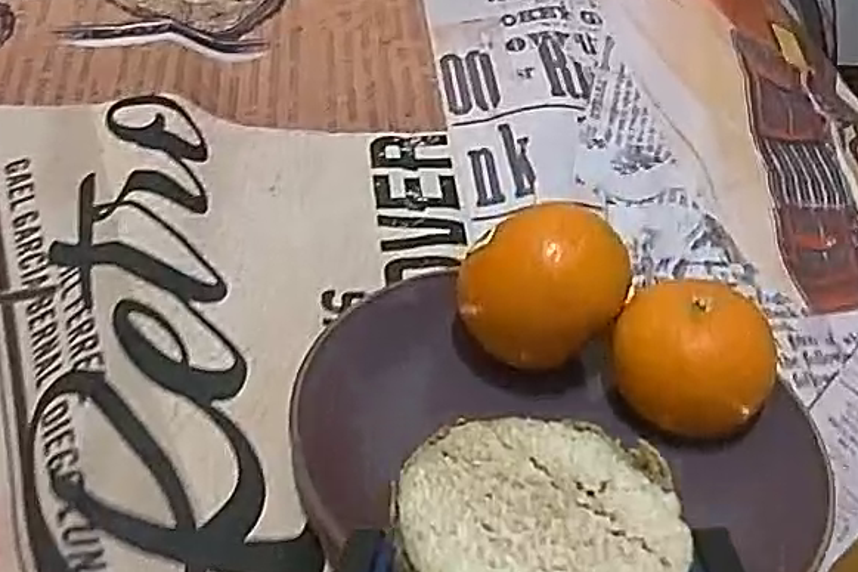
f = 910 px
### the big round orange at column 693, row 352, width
Roughly 6.2 centimetres.

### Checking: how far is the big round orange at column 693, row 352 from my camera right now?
Roughly 33.0 centimetres.

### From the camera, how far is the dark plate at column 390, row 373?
Roughly 33.6 centimetres.

